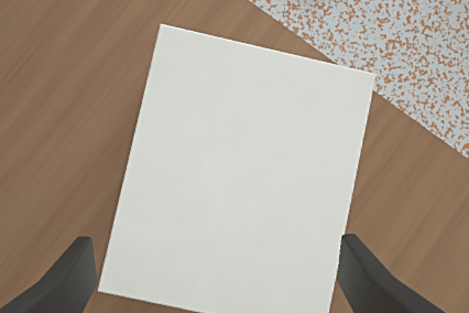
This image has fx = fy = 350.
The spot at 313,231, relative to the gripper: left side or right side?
right

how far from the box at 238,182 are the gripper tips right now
6 cm

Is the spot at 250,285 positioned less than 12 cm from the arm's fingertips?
yes

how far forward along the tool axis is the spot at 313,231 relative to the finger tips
5 cm

